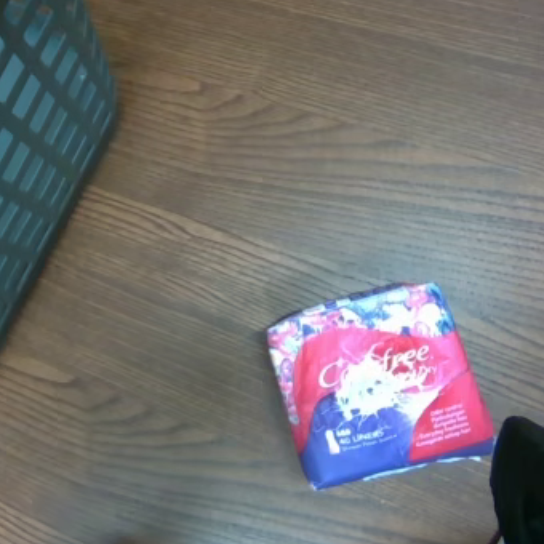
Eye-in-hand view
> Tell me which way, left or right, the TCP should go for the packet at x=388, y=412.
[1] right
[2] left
[1] right
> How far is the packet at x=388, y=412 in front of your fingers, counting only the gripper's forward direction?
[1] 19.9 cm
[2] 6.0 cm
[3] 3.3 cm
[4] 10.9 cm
[1] 19.9 cm
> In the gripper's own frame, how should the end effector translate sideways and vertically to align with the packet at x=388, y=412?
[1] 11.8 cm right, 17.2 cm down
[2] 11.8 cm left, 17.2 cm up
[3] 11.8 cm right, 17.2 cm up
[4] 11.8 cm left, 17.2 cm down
[1] 11.8 cm right, 17.2 cm down
